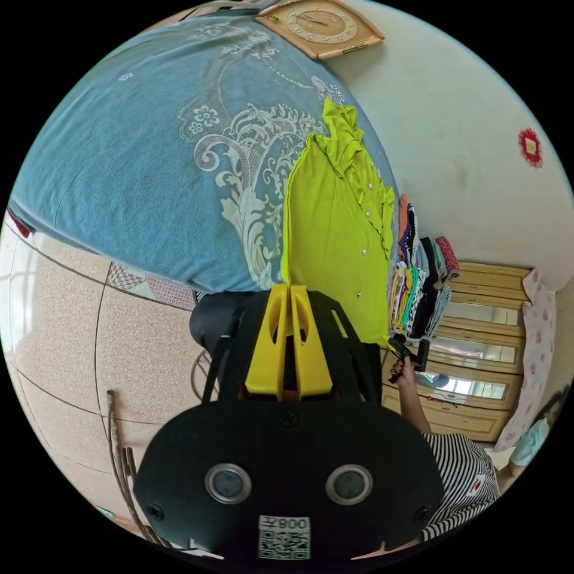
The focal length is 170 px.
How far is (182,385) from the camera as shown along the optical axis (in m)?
0.69

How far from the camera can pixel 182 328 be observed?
68.9 centimetres

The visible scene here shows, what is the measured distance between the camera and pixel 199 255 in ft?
0.59

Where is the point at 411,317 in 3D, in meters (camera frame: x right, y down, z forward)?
(0.722, 0.152, 0.821)

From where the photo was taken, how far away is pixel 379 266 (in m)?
0.65

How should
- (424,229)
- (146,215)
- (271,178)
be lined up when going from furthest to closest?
(424,229)
(271,178)
(146,215)

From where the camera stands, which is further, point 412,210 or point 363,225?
point 412,210

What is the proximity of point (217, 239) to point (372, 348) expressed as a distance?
28.37 inches

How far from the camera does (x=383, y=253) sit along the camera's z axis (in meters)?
0.69

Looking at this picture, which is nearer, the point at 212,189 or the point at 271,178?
the point at 212,189

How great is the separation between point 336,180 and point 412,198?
1160 millimetres

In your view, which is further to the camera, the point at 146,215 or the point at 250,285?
the point at 250,285

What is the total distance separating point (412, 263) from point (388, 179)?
64.2cm

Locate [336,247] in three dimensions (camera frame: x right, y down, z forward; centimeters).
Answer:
(11.9, -10.9, 39.6)

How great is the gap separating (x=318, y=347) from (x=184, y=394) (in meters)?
1.00

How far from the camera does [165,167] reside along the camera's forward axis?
0.426 ft

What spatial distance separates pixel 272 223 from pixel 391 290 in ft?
2.97

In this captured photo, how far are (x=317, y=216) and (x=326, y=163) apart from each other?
16.8 centimetres

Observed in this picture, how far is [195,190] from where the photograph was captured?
16.3cm

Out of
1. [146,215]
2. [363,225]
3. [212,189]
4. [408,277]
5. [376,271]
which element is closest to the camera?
[146,215]

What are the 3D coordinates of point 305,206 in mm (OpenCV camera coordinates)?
(33, -166, 301)

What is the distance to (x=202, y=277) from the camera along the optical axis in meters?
0.21

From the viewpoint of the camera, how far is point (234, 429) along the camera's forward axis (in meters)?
0.04
